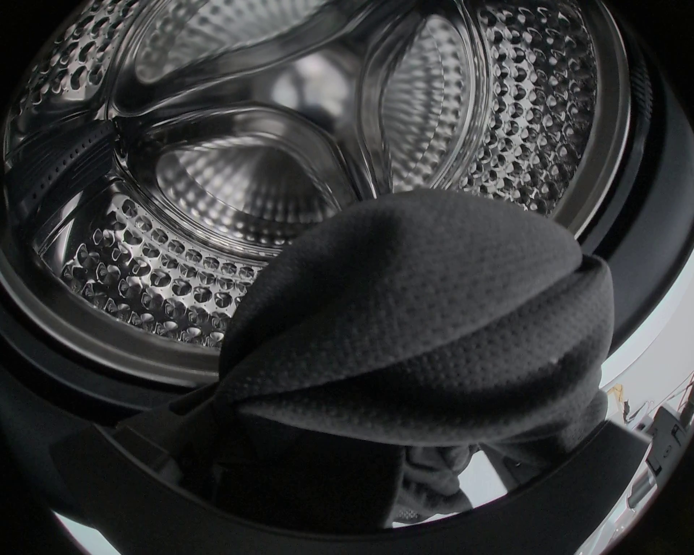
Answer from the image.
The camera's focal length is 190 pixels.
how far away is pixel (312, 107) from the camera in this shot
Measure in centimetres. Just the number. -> 15.3
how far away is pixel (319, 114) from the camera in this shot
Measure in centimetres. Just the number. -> 16.0
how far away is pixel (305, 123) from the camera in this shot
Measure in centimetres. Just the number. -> 16.3
